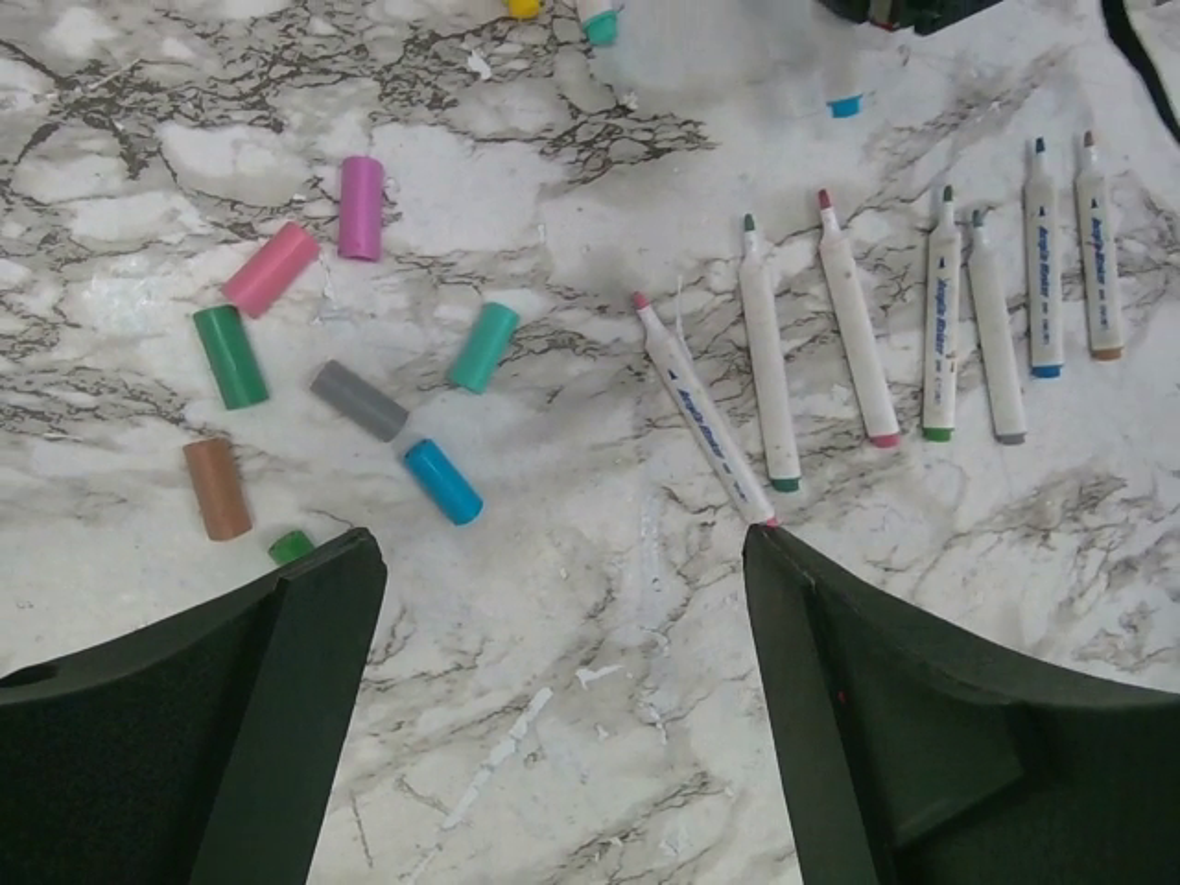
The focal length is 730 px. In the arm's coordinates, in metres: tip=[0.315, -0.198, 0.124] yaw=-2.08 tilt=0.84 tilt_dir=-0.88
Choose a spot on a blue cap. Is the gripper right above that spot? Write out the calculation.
Blue cap: pixel (432, 469)
Where the gripper would land: (457, 475)
Gap right in the picture ≈ -0.009 m
Gap up in the picture ≈ 0.003 m
Picture right, in the arm's axes = (cos(yaw), sin(yaw)) = (cos(-2.08), sin(-2.08)) = (-0.487, -0.873)
Picture up, in the arm's axes = (-sin(yaw), cos(yaw)) = (0.873, -0.487)
Move = gap right · picture right + gap up · picture up = -0.009 · (-0.487, -0.873) + 0.003 · (0.873, -0.487) = (0.007, 0.006) m
Target = tip + move = (0.315, -0.198) + (0.007, 0.006) = (0.322, -0.192) m
Distance to move = √(0.007² + 0.006²) = 0.009 m
Lined up (within 0.02 m)? 0.009 < 0.02, so yes
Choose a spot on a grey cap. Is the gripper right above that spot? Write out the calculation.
Grey cap: pixel (342, 388)
Where the gripper would land: (457, 475)
Gap right in the picture ≈ -0.036 m
Gap up in the picture ≈ 0.030 m
Picture right, in the arm's axes = (cos(yaw), sin(yaw)) = (cos(-2.08), sin(-2.08)) = (-0.487, -0.873)
Picture up, in the arm's axes = (-sin(yaw), cos(yaw)) = (0.873, -0.487)
Move = gap right · picture right + gap up · picture up = -0.036 · (-0.487, -0.873) + 0.030 · (0.873, -0.487) = (0.044, 0.017) m
Target = tip + move = (0.315, -0.198) + (0.044, 0.017) = (0.359, -0.181) m
Distance to move = √(0.044² + 0.017²) = 0.047 m
Lined up (within 0.02 m)? 0.047 ≥ 0.02, so no
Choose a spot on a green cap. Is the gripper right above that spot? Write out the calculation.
Green cap: pixel (498, 321)
Where the gripper would land: (457, 475)
Gap right in the picture ≈ 0.014 m
Gap up in the picture ≈ 0.053 m
Picture right, in the arm's axes = (cos(yaw), sin(yaw)) = (cos(-2.08), sin(-2.08)) = (-0.487, -0.873)
Picture up, in the arm's axes = (-sin(yaw), cos(yaw)) = (0.873, -0.487)
Move = gap right · picture right + gap up · picture up = 0.014 · (-0.487, -0.873) + 0.053 · (0.873, -0.487) = (0.039, -0.038) m
Target = tip + move = (0.315, -0.198) + (0.039, -0.038) = (0.354, -0.236) m
Distance to move = √(0.039² + (-0.038)²) = 0.054 m
Lined up (within 0.02 m)? 0.054 ≥ 0.02, so no
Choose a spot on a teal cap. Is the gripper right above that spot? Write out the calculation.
Teal cap: pixel (600, 28)
Where the gripper would land: (457, 475)
Gap right in the picture ≈ 0.052 m
Gap up in the picture ≈ 0.153 m
Picture right, in the arm's axes = (cos(yaw), sin(yaw)) = (cos(-2.08), sin(-2.08)) = (-0.487, -0.873)
Picture up, in the arm's axes = (-sin(yaw), cos(yaw)) = (0.873, -0.487)
Move = gap right · picture right + gap up · picture up = 0.052 · (-0.487, -0.873) + 0.153 · (0.873, -0.487) = (0.108, -0.120) m
Target = tip + move = (0.315, -0.198) + (0.108, -0.120) = (0.423, -0.318) m
Distance to move = √(0.108² + (-0.120)²) = 0.161 m
Lined up (within 0.02 m)? 0.161 ≥ 0.02, so no
